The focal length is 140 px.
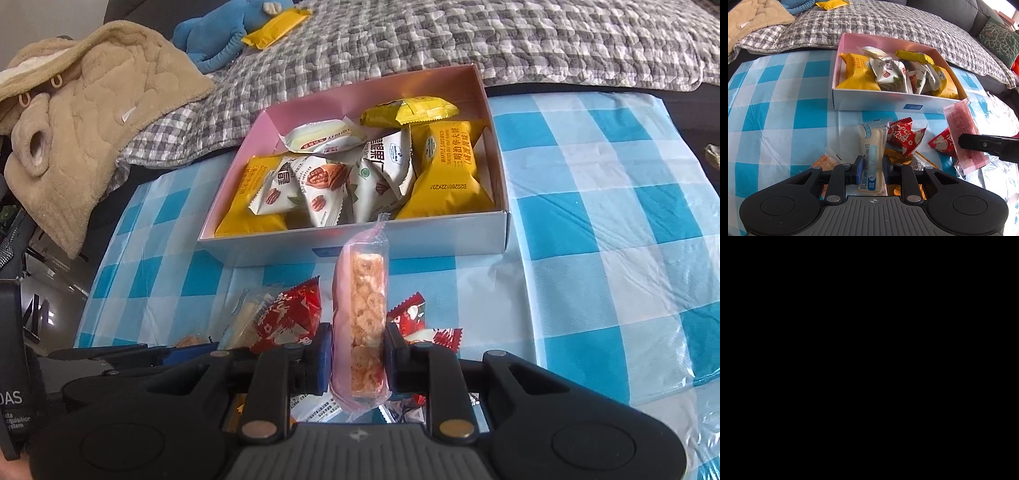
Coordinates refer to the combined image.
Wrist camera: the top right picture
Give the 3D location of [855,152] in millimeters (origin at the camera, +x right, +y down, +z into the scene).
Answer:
(-25, 47, 185)

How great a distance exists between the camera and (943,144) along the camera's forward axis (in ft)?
0.628

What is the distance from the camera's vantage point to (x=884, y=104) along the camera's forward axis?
0.691 ft

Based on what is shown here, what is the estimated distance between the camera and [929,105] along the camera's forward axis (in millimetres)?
219

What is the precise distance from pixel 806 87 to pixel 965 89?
0.399m

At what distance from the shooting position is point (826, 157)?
156mm

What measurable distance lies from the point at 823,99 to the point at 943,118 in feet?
0.736

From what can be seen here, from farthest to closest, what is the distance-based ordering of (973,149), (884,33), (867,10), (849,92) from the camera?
(867,10), (884,33), (849,92), (973,149)

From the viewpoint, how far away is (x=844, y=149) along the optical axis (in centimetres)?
18.5

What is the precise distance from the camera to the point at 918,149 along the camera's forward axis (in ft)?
0.649

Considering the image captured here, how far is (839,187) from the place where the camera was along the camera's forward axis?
6.7 centimetres

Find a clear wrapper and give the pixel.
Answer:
(872, 154)

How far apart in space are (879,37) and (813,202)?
34.2 cm

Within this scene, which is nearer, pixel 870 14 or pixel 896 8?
pixel 870 14

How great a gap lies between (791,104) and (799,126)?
50mm

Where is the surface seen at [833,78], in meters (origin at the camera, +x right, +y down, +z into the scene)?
(-0.056, -0.056, 0.182)

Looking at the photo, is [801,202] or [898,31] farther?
[898,31]

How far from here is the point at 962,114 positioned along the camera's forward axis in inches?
6.05
